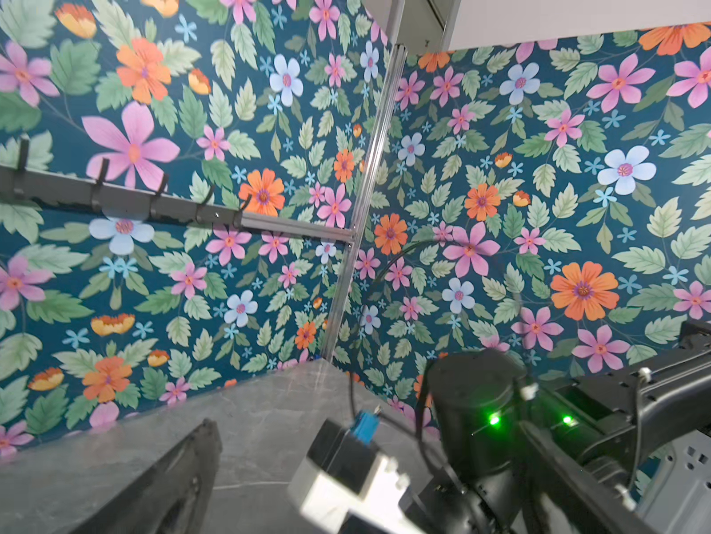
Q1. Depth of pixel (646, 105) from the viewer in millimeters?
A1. It's about 566 mm away.

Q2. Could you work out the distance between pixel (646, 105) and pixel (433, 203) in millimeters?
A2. Around 463 mm.

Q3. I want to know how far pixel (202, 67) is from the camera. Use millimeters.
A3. Close to 548 mm.

